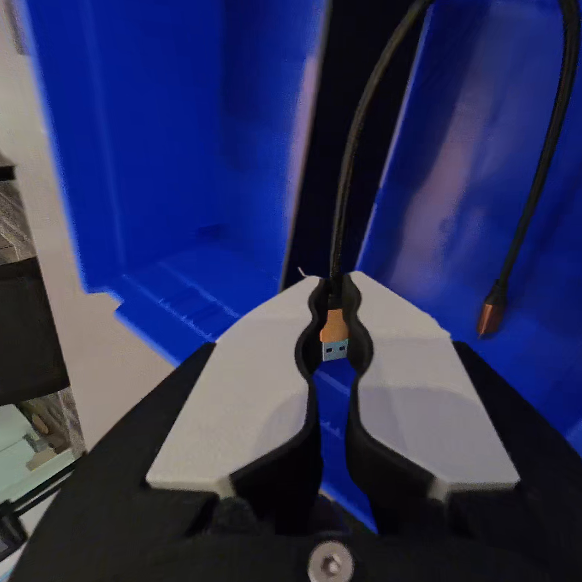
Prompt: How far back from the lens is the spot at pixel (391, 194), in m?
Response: 0.206 m.

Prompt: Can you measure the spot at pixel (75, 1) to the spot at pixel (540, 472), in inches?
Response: 10.0 in.

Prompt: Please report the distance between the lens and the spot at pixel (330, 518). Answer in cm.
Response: 32.5 cm.

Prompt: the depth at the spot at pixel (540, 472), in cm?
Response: 5.8 cm.

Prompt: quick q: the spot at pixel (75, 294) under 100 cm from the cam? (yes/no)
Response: Yes.

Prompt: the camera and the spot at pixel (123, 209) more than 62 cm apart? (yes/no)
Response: No.

